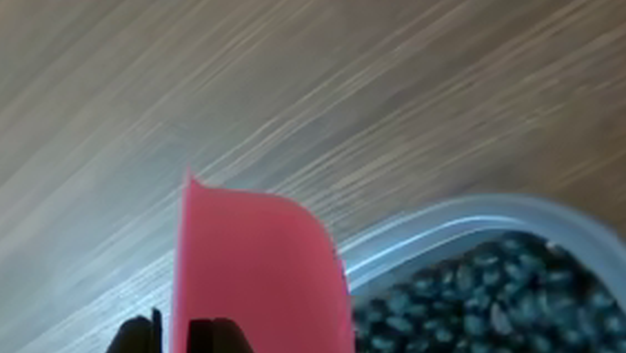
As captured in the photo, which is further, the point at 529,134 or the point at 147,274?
the point at 147,274

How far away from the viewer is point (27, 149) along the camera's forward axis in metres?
0.410

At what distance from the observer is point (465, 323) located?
27.0cm

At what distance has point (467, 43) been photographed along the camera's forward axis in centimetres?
28.6

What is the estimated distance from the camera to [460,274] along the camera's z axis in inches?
10.29

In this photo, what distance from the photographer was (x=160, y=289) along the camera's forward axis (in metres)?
0.365

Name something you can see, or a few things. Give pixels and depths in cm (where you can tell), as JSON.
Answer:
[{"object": "pink scoop", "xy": [258, 291]}, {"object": "tub", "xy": [542, 209], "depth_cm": 21.0}]

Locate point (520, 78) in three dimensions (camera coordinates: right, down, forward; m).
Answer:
(0.074, -0.037, 0.278)

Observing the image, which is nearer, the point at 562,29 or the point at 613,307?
the point at 613,307

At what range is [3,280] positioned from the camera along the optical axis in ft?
1.395

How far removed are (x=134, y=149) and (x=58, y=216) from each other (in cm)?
7.0

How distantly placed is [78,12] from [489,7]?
0.738 feet

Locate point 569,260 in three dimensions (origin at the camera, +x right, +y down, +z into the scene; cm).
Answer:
(7.6, 2.5, 24.1)

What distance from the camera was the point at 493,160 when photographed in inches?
11.22

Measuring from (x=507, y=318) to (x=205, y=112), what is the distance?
0.162 metres

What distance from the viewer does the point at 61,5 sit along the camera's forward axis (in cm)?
39.3

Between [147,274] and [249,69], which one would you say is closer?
[249,69]

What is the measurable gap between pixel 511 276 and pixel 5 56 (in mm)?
319
